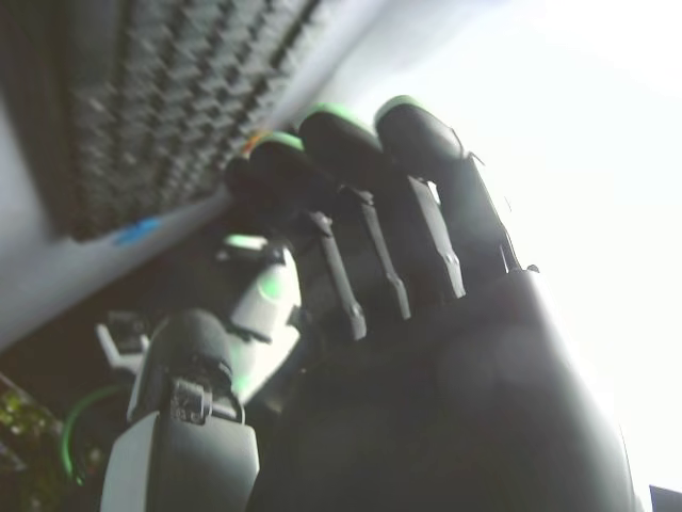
Q: Tell me the distance from the viewpoint to point column 41, row 79. A rough figure will do. Write numbers in words.
A: fourteen centimetres
Q: Estimate depth: point column 57, row 34. A rough figure will do. Write numbers in words.
A: twelve centimetres
Q: Point column 31, row 42 — depth? A rough figure will do. Write numbers in words.
A: twelve centimetres
Q: From the camera, how far is point column 59, row 43? A rough figure will do. Write numbers in words.
A: thirteen centimetres
